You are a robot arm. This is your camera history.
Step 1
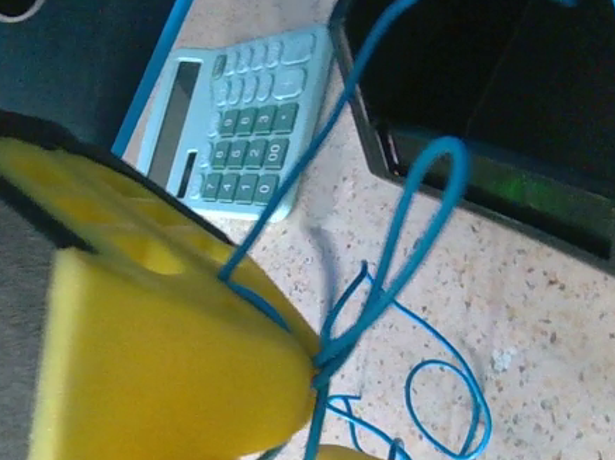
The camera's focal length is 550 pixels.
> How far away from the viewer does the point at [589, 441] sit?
6.6 inches
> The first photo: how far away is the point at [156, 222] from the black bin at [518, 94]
6.8 inches
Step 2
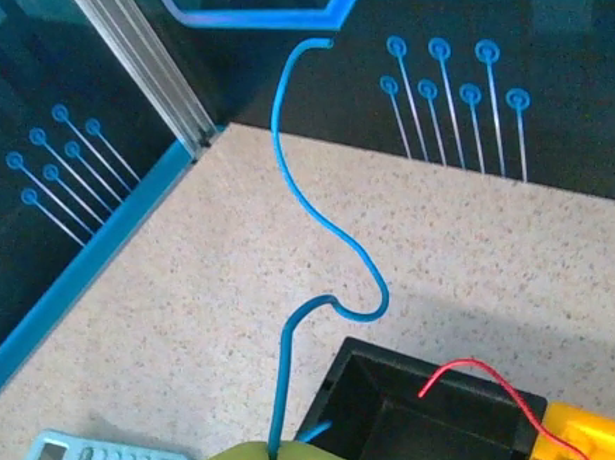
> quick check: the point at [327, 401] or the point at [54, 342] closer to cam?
the point at [327, 401]
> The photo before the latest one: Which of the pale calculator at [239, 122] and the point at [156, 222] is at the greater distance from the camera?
the pale calculator at [239, 122]
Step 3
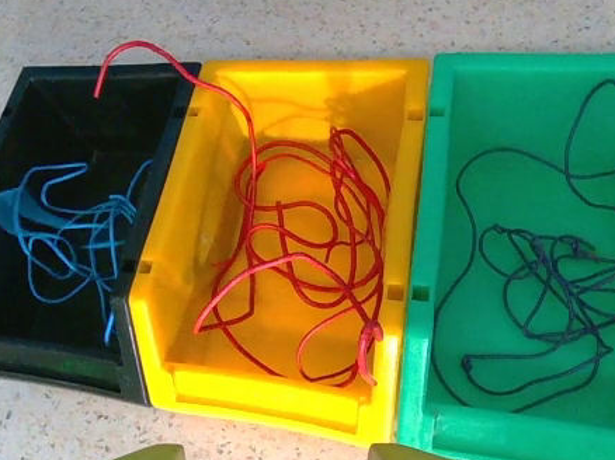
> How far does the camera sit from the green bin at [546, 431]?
8.9 inches
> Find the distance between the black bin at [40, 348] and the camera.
10.9 inches
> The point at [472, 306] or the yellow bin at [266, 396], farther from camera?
the point at [472, 306]
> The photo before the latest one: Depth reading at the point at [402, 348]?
16.4 inches
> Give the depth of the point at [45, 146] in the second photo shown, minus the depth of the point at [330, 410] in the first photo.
14.1 inches
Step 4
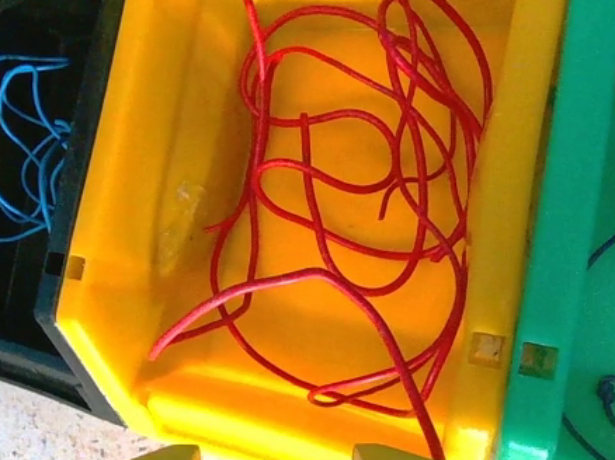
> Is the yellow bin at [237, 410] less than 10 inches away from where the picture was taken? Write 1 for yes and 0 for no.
1
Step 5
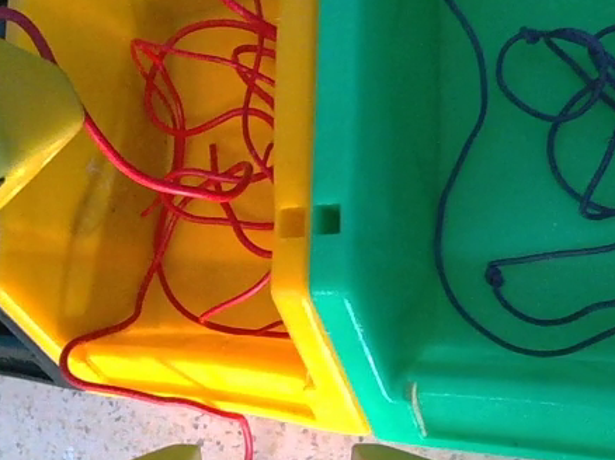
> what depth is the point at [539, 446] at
5.4 inches
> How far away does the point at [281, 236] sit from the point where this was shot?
5.0 inches
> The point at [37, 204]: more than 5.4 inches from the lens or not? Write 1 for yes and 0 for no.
1
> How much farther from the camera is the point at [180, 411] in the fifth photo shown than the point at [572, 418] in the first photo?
2.2 inches
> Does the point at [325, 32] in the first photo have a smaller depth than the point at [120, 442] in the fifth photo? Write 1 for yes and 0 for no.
0
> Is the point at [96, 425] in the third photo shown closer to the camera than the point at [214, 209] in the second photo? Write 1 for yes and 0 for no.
1
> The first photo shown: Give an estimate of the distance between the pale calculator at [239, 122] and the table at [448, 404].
8.5 inches
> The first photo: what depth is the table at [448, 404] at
8.1 inches
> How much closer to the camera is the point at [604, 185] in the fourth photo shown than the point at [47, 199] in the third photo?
6.3 inches
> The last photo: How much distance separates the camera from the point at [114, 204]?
8.5 inches
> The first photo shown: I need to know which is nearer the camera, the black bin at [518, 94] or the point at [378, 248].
the black bin at [518, 94]
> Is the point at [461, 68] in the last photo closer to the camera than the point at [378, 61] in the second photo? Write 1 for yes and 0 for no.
1
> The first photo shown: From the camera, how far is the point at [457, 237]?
8.9 inches
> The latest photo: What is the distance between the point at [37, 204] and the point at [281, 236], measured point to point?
4.2 inches
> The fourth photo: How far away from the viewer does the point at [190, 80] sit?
7.2 inches
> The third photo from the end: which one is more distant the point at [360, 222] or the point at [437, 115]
the point at [360, 222]
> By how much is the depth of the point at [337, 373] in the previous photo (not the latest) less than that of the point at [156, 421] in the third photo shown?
3.8 inches
